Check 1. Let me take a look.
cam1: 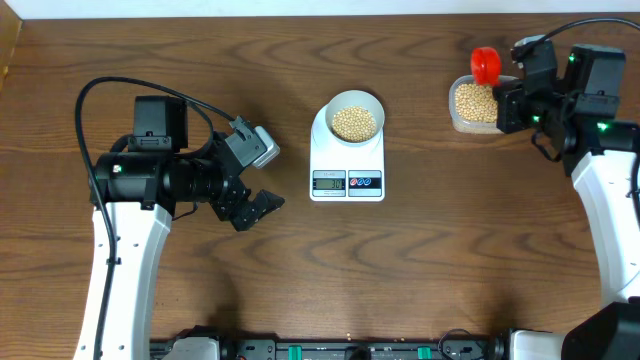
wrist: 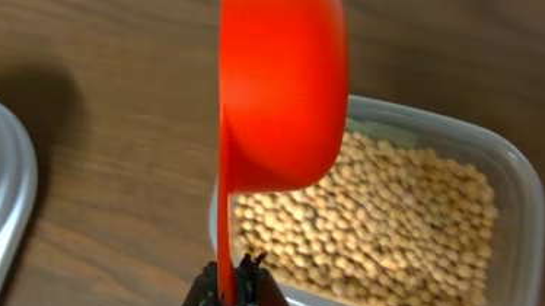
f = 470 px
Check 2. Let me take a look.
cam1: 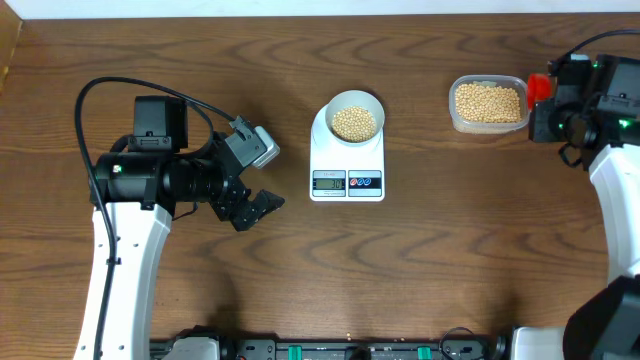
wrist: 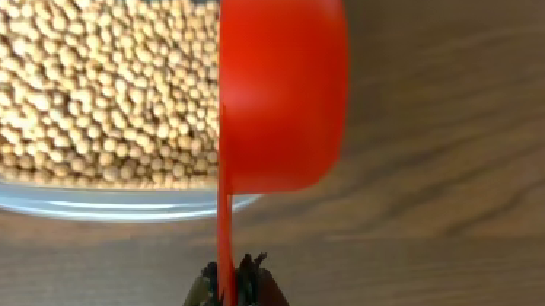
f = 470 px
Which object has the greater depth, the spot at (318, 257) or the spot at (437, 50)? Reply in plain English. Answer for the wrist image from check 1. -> Farther: the spot at (437, 50)
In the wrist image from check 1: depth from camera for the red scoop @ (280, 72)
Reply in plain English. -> Approximately 9.6 cm.
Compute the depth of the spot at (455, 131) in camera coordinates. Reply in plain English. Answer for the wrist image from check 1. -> Roughly 26.4 cm from the viewpoint.
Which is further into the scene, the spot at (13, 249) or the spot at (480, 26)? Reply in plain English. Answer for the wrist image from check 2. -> That would be the spot at (480, 26).
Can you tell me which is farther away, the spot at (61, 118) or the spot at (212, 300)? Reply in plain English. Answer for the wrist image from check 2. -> The more distant is the spot at (61, 118).
